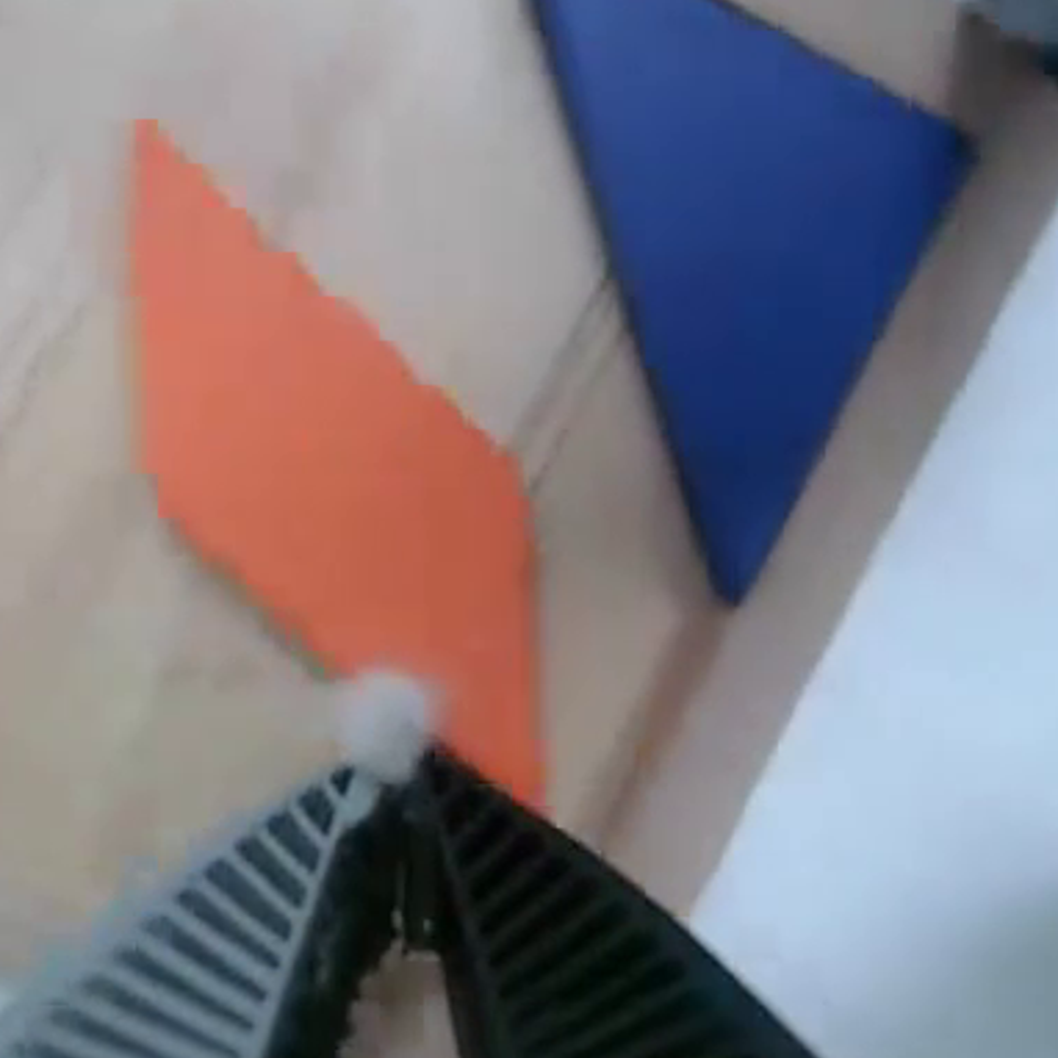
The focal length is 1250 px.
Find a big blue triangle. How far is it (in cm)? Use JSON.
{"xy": [749, 231], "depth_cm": 11.8}
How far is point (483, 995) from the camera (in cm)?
9.2
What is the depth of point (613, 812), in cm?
12.7
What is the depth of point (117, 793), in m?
0.13
